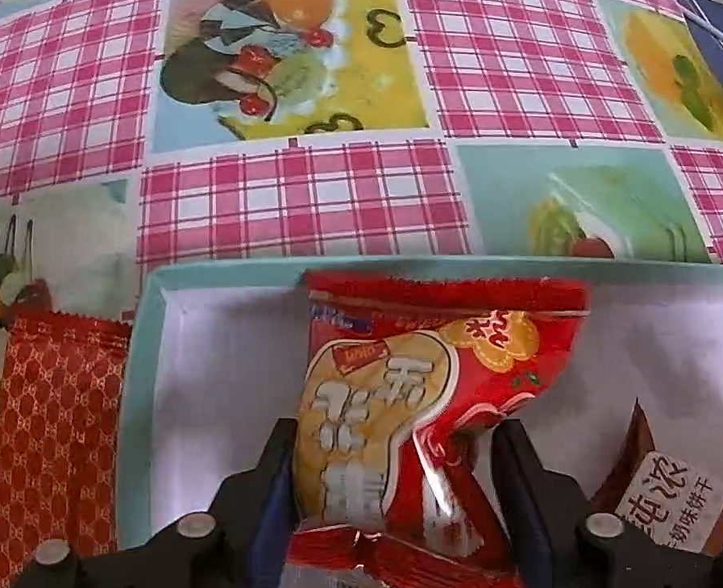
Prompt: Compute the depth of the surface at (608,183) in camera coordinates. Answer in centimeters. Use a full sentence.
Response: The distance between the camera and the surface at (608,183) comes out to 19.1 cm.

Prompt: Find which of the surface at (420,531) and the surface at (244,227) lies farther from the camera. Answer in a sentence.
Response: Of the surface at (420,531) and the surface at (244,227), the one with the larger depth is the surface at (244,227).

Prompt: Tell me the distance from the viewpoint to the surface at (138,23). Answer in centimeters. Answer in a sentence.
Response: The surface at (138,23) appears at a camera distance of 19.7 cm.

Prompt: i need the depth for the surface at (436,190)
Answer in centimeters. Answer in a sentence.
Response: Seen from the camera, the surface at (436,190) lies at a depth of 18.1 cm.

Prompt: Tell me the distance from the viewpoint to the surface at (482,541). Answer in centimeters. Answer in a sentence.
Response: From the viewpoint of this photo, the surface at (482,541) is 8.7 cm away.

Prompt: What is the distance between the camera and the surface at (485,345) (centimeters)? Answer in a sentence.
Response: The picture puts the surface at (485,345) at a depth of 10.6 cm.

